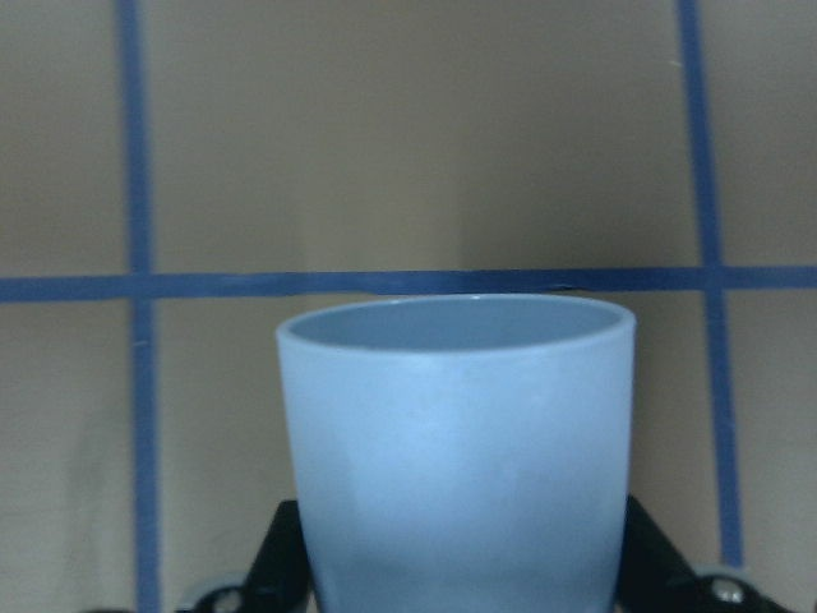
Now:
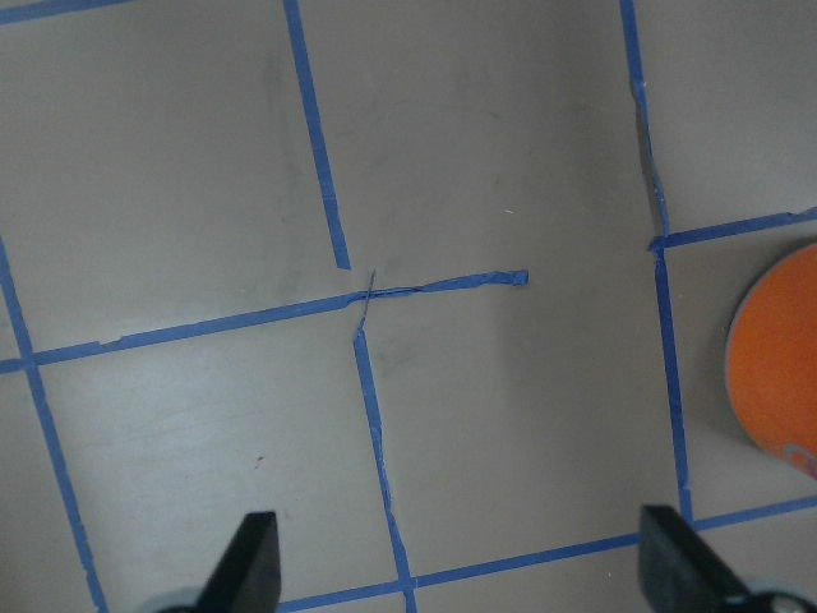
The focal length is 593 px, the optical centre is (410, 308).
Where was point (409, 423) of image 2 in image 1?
out of view
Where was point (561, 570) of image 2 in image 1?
out of view
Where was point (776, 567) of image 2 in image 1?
out of view
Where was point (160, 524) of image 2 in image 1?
out of view
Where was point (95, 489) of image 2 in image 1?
out of view
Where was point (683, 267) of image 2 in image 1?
out of view
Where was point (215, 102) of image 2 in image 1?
out of view
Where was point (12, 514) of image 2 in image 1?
out of view
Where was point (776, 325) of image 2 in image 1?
out of view
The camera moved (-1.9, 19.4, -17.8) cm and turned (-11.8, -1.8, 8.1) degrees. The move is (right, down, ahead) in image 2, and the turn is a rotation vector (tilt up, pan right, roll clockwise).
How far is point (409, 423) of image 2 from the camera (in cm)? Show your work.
Match in image 1: out of view, so can't triangulate
Depth ~ 46.4 cm
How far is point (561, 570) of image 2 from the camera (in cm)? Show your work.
Match in image 1: out of view, so can't triangulate
Depth ~ 48.7 cm
